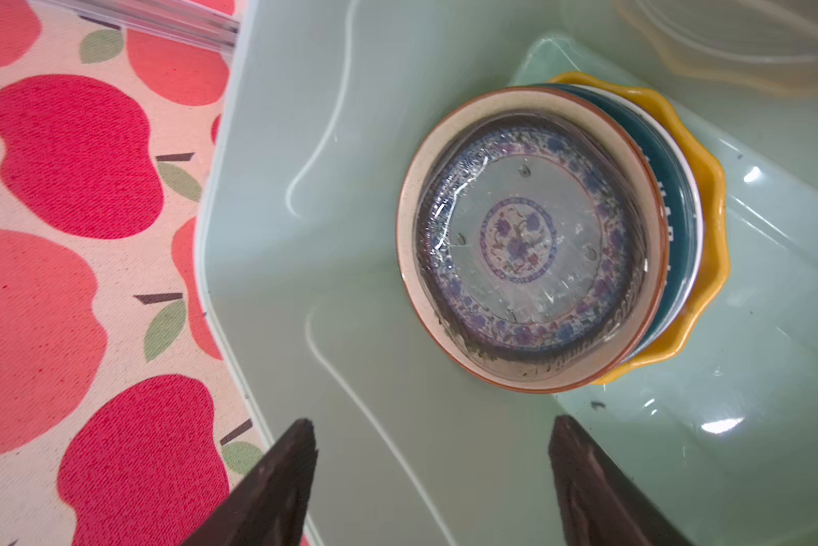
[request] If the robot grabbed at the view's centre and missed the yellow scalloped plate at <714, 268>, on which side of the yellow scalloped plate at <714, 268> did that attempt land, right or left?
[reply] left
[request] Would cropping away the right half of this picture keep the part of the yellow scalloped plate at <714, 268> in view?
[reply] no
